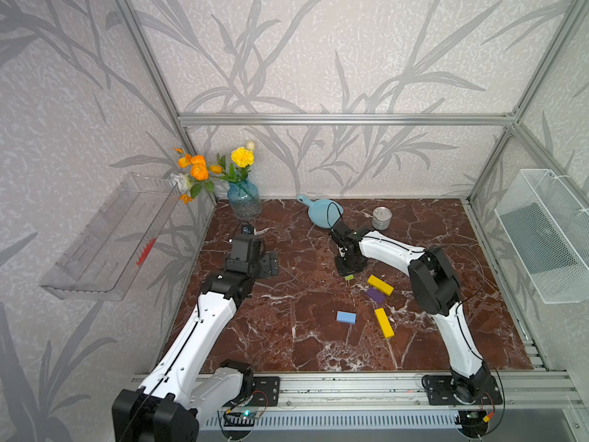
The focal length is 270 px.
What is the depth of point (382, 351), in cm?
82.1
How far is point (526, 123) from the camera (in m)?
0.940
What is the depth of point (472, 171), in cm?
117.4
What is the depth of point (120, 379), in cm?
73.7
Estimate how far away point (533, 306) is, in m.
0.912
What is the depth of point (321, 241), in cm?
109.1
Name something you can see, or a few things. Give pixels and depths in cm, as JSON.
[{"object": "orange yellow flower bouquet", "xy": [202, 175], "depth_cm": 80.9}, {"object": "blue glass vase", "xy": [244, 199], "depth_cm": 107.4}]
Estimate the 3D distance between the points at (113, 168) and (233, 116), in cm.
40.3
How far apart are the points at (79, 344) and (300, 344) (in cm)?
53.8
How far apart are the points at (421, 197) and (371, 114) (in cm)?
48.7
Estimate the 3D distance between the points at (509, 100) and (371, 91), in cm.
47.8
